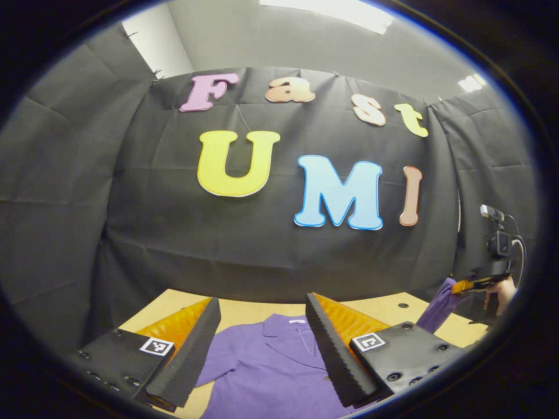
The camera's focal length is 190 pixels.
1. Determine the distance from the surface at (302,123) to the surface at (393,244).
(a) 127 centimeters
(b) 83 centimeters
(c) 197 centimeters
(d) 304 centimeters
b
2. Who is nearer to the camera, the surface at (302,123) or the surface at (204,261)?
(a) the surface at (204,261)
(b) the surface at (302,123)
a
3. how far away is the surface at (243,153) from the camera in this shot
(a) 81 centimeters
(b) 40 centimeters
a
4. What's the range from the camera to the surface at (351,286)?
(a) 78 centimeters
(b) 305 centimeters
(c) 154 centimeters
a
5. what is distance of the surface at (142,97) to the camera
(a) 151 centimeters
(b) 81 centimeters
b
6. How far off is the surface at (204,261) from the surface at (351,286)?
(a) 17 centimeters
(b) 27 centimeters
(c) 69 centimeters
(d) 43 centimeters
c
7. the camera and the surface at (226,233) less than 150 centimeters apart?
(a) Yes
(b) No
a
8. How far from the camera would you say the surface at (393,244) is?
(a) 80 centimeters
(b) 115 centimeters
(c) 56 centimeters
a
